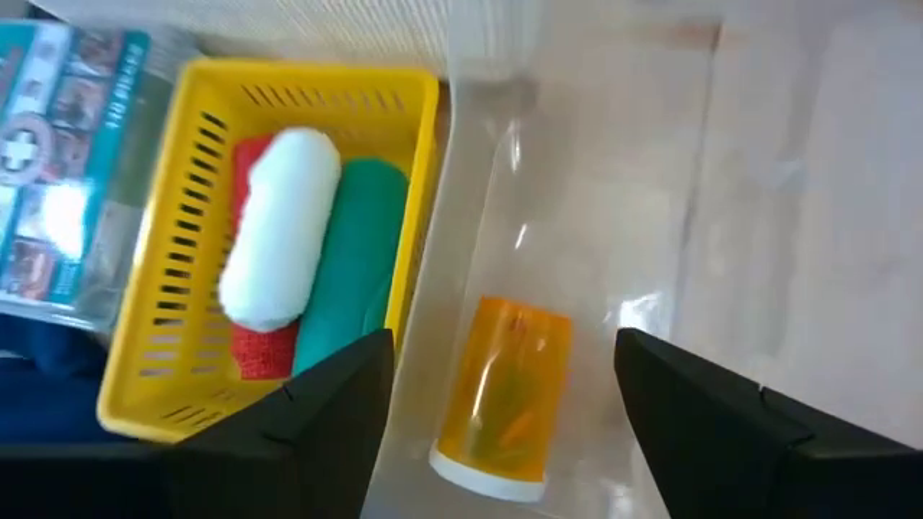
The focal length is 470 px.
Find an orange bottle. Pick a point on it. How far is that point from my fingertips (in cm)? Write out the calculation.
Where the fingertips would meet: pixel (509, 345), depth ~ 11.0 cm
Orange bottle: pixel (508, 389), depth ~ 17.1 cm
Ahead = object depth - fingertip depth = 17.1 - 11.0 = 6.1 cm
Right of the fingertips ~ 0.5 cm
Down from the fingertips ~ 2.7 cm
Distance = sqrt(ahead**2 + right**2 + down**2) = sqrt(6.1**2 + 0.5**2 + 2.7**2) = 6.7 cm
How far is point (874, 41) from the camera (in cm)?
20.4
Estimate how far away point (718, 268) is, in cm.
20.1
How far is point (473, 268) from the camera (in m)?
0.22
